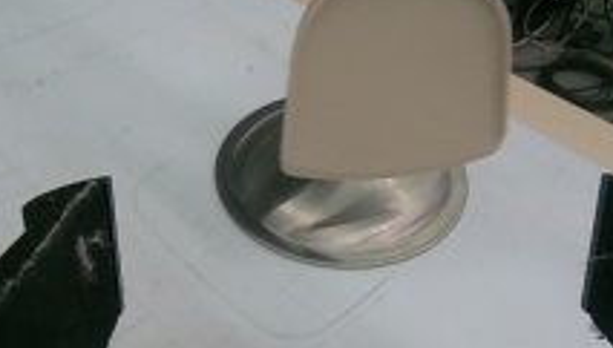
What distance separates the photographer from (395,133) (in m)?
0.232

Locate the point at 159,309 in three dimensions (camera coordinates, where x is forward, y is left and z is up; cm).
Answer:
(29.7, 7.1, -6.5)

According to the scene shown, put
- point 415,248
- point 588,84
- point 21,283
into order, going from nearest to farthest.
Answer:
1. point 21,283
2. point 415,248
3. point 588,84

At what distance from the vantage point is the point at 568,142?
16.36 inches

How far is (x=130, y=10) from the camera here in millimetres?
500

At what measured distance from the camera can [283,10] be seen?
508 millimetres

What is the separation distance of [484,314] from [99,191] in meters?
0.248

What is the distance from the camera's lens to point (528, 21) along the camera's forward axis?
1644 millimetres

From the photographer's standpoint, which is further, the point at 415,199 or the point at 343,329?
the point at 415,199

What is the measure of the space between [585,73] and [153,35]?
140.1 centimetres

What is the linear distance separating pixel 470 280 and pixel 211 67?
23.6cm

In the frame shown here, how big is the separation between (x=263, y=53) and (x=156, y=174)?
0.143 m

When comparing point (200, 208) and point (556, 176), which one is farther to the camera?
point (556, 176)

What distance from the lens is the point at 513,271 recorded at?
0.323 meters

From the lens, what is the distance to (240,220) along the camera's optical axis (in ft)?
1.107

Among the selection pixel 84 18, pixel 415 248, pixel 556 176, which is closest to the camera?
pixel 415 248

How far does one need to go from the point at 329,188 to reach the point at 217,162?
7.1 centimetres

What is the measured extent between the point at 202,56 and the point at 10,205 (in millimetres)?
178

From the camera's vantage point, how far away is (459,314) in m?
0.302

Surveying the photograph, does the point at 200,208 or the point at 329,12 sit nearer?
the point at 329,12

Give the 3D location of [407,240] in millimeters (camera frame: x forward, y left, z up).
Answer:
(327, -52, -35)

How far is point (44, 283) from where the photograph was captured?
75 millimetres

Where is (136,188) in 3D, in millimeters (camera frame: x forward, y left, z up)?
(355, 97, -8)
